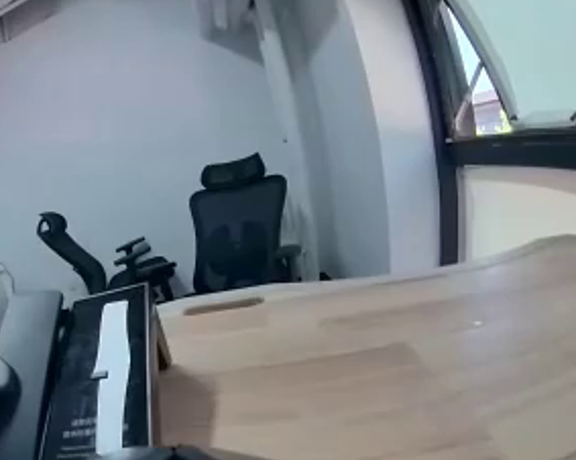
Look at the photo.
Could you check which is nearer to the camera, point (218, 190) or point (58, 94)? Point (218, 190) is closer to the camera.
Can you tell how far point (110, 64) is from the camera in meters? Its depth is about 1.88 metres.
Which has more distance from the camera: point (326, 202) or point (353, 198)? I'd go with point (326, 202).
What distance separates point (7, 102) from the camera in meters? Approximately 1.71 metres.
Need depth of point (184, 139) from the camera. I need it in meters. It's about 2.06 metres away.
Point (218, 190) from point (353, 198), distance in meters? About 0.67 metres, straight-line.
